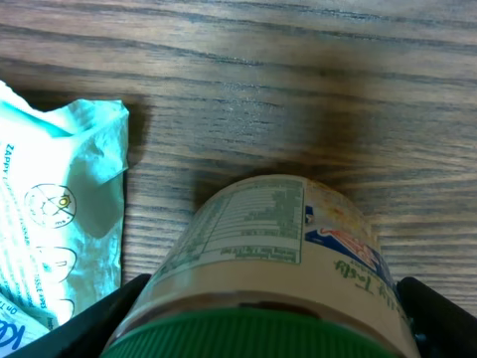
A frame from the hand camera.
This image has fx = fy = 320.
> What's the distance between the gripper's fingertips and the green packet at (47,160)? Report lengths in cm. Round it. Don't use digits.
seven centimetres
